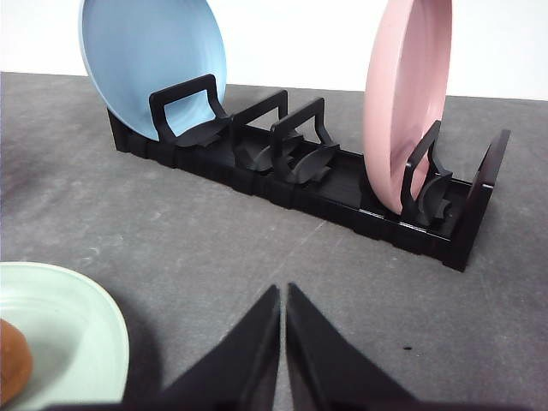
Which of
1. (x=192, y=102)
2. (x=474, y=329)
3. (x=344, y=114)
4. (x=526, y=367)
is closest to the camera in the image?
(x=526, y=367)

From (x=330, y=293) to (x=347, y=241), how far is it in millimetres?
64

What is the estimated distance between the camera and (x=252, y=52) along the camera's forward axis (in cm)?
67.7

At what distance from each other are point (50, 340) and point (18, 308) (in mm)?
38

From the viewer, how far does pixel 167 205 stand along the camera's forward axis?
0.375m

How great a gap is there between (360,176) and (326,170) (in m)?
0.038

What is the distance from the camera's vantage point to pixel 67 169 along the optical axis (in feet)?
1.407

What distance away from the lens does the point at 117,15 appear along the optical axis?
1.339 ft

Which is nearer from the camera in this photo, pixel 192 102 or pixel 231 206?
pixel 231 206

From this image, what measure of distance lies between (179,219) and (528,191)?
36.3 centimetres

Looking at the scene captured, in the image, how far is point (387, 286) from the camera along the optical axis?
292 mm

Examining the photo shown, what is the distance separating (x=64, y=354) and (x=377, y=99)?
0.250m

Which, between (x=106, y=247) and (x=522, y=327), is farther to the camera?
(x=106, y=247)

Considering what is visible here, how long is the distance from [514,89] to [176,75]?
1.817 feet

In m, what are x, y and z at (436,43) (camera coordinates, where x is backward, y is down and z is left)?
(-0.378, -0.157, -0.150)

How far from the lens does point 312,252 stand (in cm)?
32.3

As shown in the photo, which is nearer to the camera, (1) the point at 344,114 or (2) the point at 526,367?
(2) the point at 526,367

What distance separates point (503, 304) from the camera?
0.918ft

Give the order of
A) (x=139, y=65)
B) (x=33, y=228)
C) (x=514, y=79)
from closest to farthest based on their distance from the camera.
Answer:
(x=33, y=228)
(x=139, y=65)
(x=514, y=79)

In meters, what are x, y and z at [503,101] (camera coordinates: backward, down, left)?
(-0.664, -0.176, -0.379)

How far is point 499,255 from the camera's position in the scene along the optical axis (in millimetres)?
326

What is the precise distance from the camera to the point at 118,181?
0.410 metres

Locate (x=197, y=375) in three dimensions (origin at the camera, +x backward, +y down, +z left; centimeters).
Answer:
(-7.4, 3.3, 1.6)
